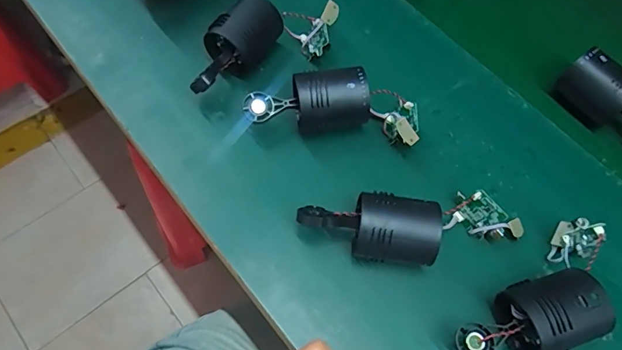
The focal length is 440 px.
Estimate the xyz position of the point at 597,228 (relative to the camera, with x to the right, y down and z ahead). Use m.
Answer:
(0.240, 0.045, 0.367)

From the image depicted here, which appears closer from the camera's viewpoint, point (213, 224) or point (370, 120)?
point (213, 224)

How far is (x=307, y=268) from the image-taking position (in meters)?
0.388

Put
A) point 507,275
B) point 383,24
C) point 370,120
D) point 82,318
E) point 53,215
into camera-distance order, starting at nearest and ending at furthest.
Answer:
point 507,275 < point 370,120 < point 383,24 < point 82,318 < point 53,215

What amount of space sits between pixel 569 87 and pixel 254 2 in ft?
1.120

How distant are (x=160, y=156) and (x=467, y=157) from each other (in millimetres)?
304

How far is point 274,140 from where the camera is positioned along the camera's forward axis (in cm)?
43.5

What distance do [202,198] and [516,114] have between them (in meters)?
0.335

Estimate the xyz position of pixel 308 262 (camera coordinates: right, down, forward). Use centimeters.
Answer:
(-0.2, 7.8, 39.1)

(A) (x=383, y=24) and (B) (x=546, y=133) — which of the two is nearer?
(B) (x=546, y=133)

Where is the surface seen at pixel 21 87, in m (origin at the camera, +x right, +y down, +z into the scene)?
(-0.826, -0.250, 1.272)

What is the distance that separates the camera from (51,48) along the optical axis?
1.237 meters

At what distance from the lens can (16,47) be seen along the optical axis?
1198 millimetres

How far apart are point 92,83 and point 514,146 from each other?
17.20 inches

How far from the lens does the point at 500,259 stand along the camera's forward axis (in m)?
0.391

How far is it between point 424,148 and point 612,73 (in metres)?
0.202

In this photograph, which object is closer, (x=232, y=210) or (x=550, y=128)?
(x=232, y=210)

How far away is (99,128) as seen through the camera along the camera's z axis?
135.3cm

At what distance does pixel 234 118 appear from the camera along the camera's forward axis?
1.478ft

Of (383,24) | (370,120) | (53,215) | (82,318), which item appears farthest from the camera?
(53,215)

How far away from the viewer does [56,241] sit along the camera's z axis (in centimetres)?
114.2

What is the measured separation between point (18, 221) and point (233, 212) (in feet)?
3.371

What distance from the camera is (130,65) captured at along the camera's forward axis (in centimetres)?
46.5
